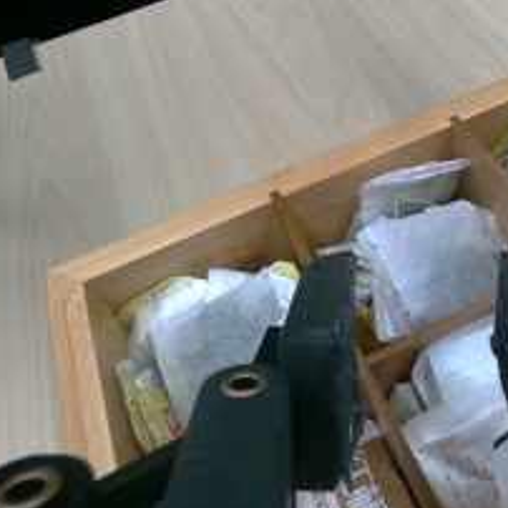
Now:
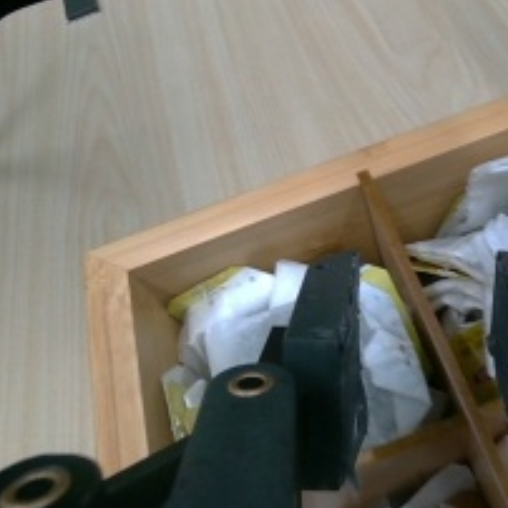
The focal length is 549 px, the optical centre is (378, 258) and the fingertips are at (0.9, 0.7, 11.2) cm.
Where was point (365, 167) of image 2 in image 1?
[276, 188]
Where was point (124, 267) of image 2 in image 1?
[79, 280]
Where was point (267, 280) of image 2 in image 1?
[201, 285]
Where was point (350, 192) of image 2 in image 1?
[265, 208]
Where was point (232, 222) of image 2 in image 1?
[170, 237]
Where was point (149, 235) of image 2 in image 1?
[99, 252]
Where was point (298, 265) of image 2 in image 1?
[229, 271]
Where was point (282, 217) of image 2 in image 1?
[211, 232]
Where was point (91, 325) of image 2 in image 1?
[53, 327]
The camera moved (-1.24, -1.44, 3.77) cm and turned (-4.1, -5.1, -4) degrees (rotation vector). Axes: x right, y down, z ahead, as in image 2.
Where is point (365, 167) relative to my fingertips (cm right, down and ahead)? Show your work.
Match in image 1: (276, 188)
Lens distortion: small
With the camera's turn undone = (276, 188) rotated by (4.1, 5.1, 4) degrees = (331, 143)
Disparity in x = 331 − 365 = -34 px
Pixels from centre = 331 − 378 = -47 px
Depth = (focal length × move right − pixels from centre × move ahead) ÷ disparity = (549 × (-1.24) − (-47) × 3.77) ÷ (-34) = (-680.76 − (-177.19)) ÷ (-34) = -503.57 ÷ (-34) = 14.8 cm
Right of the camera = (x − centre x) × depth ÷ focal length = (365 − 378) × 14.8 ÷ 549 = -0.4 cm
Down from the camera = (y − centre y) × depth ÷ focal length = (167 − 258) × 14.8 ÷ 549 = -2.5 cm
Offset = (right, down, depth) − fingertips = (-0.4, -2.5, 14.8) − (0.9, 0.7, 11.2) = (-1.3, -3.2, 3.6) cm
If I closed now, would that point be between the fingertips? no
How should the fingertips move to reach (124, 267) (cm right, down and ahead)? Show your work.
Match in image 1: (79, 280)
Lens distortion: small
With the camera's turn undone = (79, 280) rotated by (4.1, 5.1, 4) degrees = (140, 222)
Disparity in y = 222 − 267 = -45 px
Pixels from centre = 222 − 258 = -36 px
Depth = (focal length × move down − pixels from centre × move ahead) ÷ disparity = (549 × (-1.44) − (-36) × 3.77) ÷ (-45) = (-790.56 − (-135.72)) ÷ (-45) = -654.84 ÷ (-45) = 14.6 cm
Right of the camera = (x − centre x) × depth ÷ focal length = (124 − 378) × 14.6 ÷ 549 = -6.8 cm
Down from the camera = (y − centre y) × depth ÷ focal length = (267 − 258) × 14.6 ÷ 549 = 0.2 cm
Offset = (right, down, depth) − fingertips = (-6.8, 0.2, 14.6) − (0.9, 0.7, 11.2) = (-7.7, -0.5, 3.4) cm
If I closed now, would that point be between the fingertips? no
